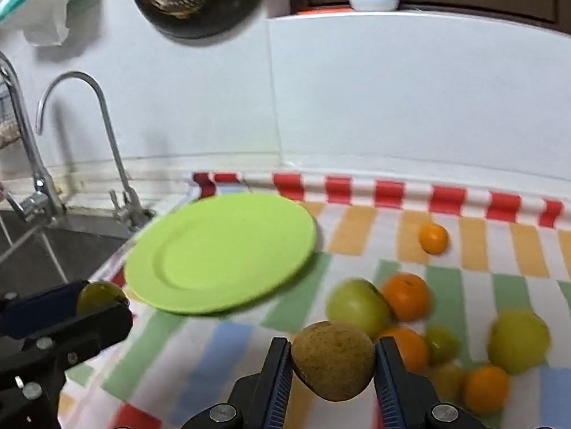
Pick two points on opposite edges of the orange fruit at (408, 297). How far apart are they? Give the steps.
Real size ≈ 4.3 cm
Edge pixels: (395, 274), (420, 318)
Apparent size = sqrt((420 - 395)^2 + (318 - 274)^2) = 51 px
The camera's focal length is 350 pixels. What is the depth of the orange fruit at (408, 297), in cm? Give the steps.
Distance = focal length * real size / apparent size = 350 * 4.3 / 51 = 29.5 cm
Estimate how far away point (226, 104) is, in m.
0.439
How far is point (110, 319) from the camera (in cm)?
12.9
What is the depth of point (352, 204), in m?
0.457
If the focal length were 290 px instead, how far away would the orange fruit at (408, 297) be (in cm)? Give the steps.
Distance = focal length * real size / apparent size = 290 * 4.3 / 51 = 24.5 cm
